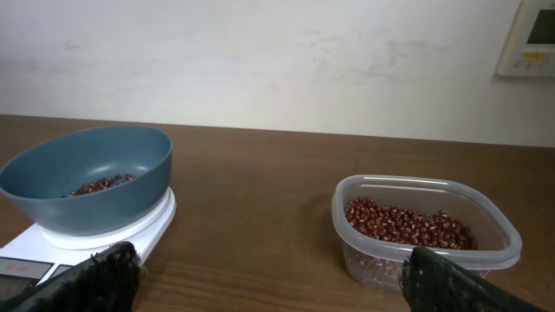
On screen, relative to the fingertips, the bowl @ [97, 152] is higher.
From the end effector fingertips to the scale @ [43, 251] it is 32 cm.
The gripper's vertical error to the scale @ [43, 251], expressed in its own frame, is 14 cm down.
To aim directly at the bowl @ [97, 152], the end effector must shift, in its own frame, down.
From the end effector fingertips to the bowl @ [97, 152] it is 38 cm.
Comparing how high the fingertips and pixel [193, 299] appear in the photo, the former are higher.
